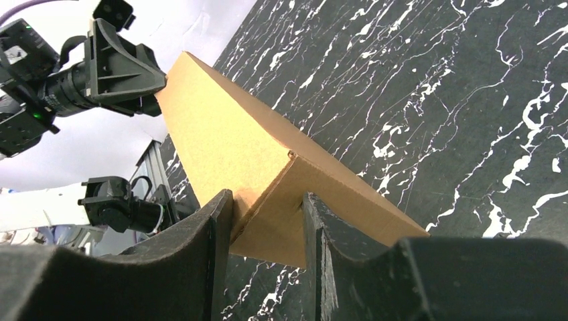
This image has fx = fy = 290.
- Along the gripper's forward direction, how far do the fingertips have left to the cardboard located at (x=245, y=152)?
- About 27 mm
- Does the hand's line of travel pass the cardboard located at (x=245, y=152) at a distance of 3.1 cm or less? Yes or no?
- Yes
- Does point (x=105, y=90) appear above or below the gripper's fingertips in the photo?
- Above
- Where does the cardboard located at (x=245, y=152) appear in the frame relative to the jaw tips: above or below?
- Above
